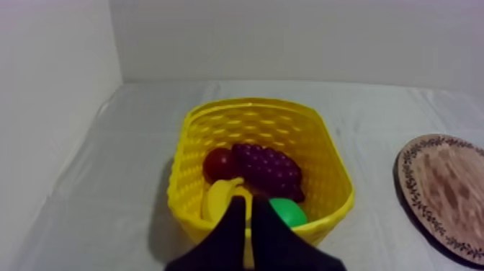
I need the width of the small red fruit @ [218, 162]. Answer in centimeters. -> About 4.6 cm.
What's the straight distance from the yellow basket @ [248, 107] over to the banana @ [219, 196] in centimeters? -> About 13.7 cm.
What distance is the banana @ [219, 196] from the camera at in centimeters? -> About 35.3 cm.
